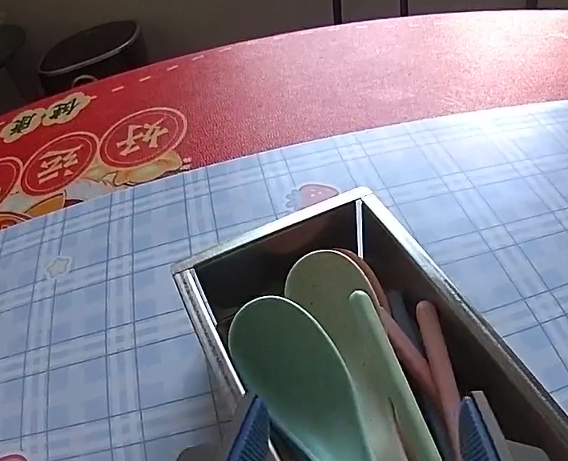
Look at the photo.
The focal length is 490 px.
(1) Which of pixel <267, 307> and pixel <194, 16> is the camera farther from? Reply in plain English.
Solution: pixel <194, 16>
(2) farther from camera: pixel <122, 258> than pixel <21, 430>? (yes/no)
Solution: yes
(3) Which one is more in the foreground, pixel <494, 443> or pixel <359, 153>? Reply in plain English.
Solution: It's pixel <494, 443>.
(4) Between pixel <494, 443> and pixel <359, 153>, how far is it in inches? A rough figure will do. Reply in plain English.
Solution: Roughly 10 inches.
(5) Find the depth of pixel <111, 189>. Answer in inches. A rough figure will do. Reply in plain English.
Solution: 13 inches or so.
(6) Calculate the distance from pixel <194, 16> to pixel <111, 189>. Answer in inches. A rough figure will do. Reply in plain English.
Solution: Around 36 inches.
